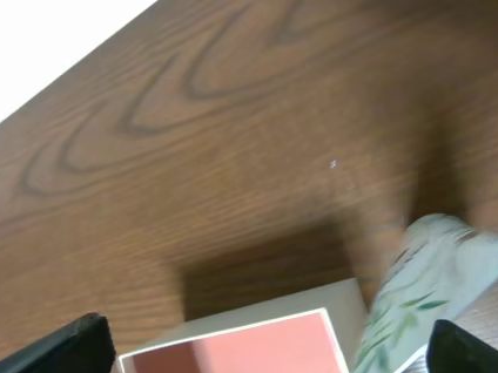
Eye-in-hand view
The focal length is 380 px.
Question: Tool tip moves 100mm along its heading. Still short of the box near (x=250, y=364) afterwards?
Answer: Yep.

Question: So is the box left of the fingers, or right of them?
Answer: Left.

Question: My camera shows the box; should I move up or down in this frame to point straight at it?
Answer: Down.

